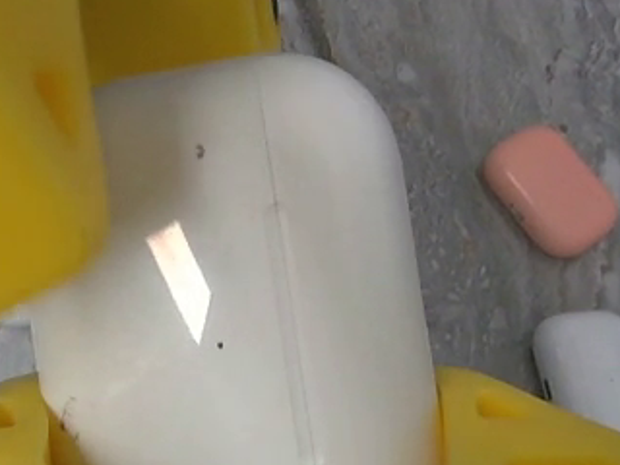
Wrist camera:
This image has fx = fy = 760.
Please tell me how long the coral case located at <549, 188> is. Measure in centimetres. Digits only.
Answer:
6.1
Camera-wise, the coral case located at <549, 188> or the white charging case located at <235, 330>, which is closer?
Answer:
white charging case
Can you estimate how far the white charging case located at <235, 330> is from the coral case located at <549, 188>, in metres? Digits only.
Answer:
0.298
